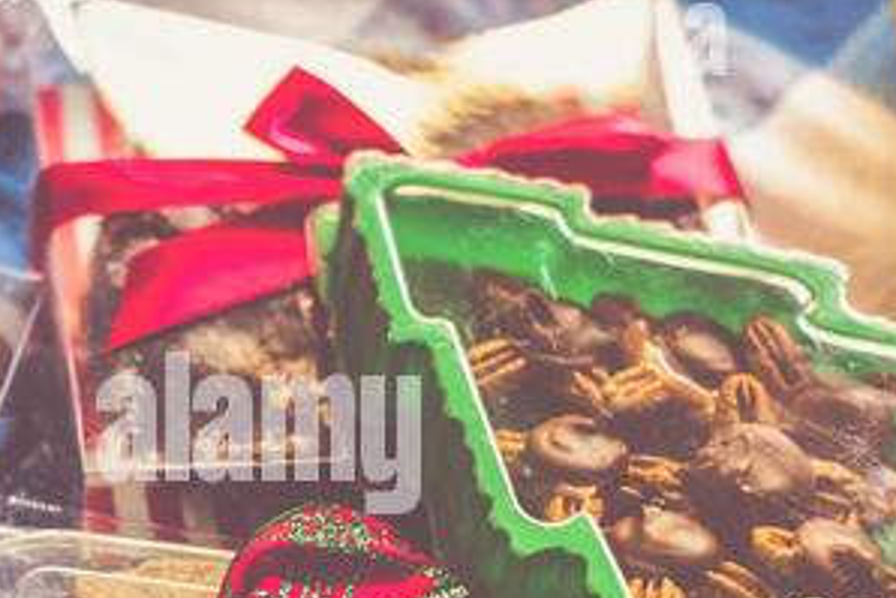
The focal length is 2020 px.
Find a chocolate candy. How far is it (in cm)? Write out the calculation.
Pixel: (753, 470)
Opposite edges: (696, 458), (813, 482)
Apparent size = sqrt((813 - 696)^2 + (482 - 458)^2) = 119 px
Actual size ≈ 3.2 cm
Distance from the camera = focal length * actual size / apparent size = 2020 * 3.2 / 119 = 54.3 cm
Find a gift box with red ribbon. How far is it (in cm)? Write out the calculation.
Pixel: (257, 292)
Opposite edges: (76, 365), (720, 142)
Apparent size = sqrt((720 - 76)^2 + (365 - 142)^2) = 682 px
Actual size ≈ 20.5 cm
Distance from the camera = focal length * actual size / apparent size = 2020 * 20.5 / 682 = 60.7 cm
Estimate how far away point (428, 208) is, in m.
0.578
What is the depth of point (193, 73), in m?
0.660
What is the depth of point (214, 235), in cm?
61.3
